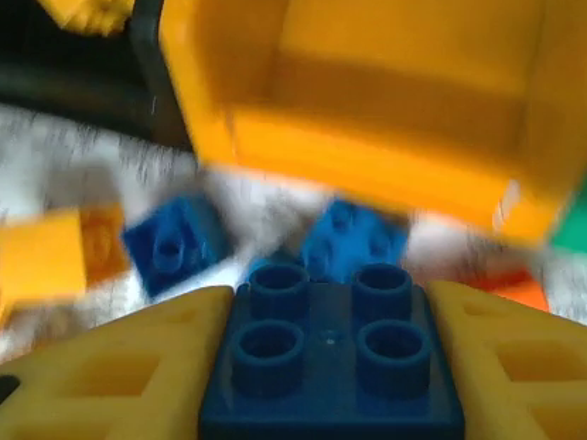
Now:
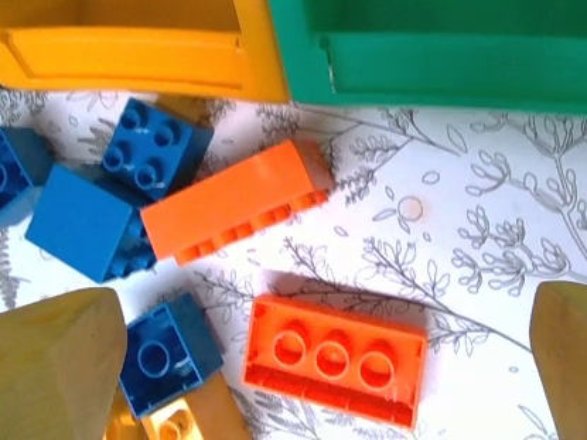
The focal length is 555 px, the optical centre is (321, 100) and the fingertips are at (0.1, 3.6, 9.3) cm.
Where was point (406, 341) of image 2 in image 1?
out of view
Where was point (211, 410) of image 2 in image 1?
out of view
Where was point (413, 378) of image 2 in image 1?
out of view
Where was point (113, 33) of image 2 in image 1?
[361, 136]
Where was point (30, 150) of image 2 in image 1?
[209, 226]
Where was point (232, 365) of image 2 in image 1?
out of view
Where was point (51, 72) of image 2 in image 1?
[264, 156]
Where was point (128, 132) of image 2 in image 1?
[334, 231]
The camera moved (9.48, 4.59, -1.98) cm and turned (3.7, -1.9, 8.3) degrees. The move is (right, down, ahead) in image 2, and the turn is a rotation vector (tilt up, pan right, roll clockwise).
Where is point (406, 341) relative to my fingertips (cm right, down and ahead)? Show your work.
Match in image 1: out of view, so can't triangulate
Estimated depth ~ 19.1 cm
Right of the camera = (x - centre x) * depth / focal length = (406 - 321) * 19.1 / 555 = 2.9 cm
Down from the camera = (y - centre y) * depth / focal length = (341 - 100) * 19.1 / 555 = 8.3 cm
From the fingertips = (right, down, depth) - fingertips = (2.9, 8.3, 19.1) - (0.1, 3.6, 9.3) = (2.8, 4.7, 9.8) cm
If I closed now, would that point be between the fingertips? no
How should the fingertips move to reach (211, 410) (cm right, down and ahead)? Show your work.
Match in image 1: out of view, so can't triangulate
Estimated depth ~ 20.0 cm
Right of the camera ~ -4.0 cm
Down from the camera ~ 11.4 cm
From the fingertips = (right, down, depth) - fingertips = (-4.0, 11.4, 20.0) - (0.1, 3.6, 9.3) = (-4.1, 7.8, 10.7) cm
If I closed now, would that point be between the fingertips? no
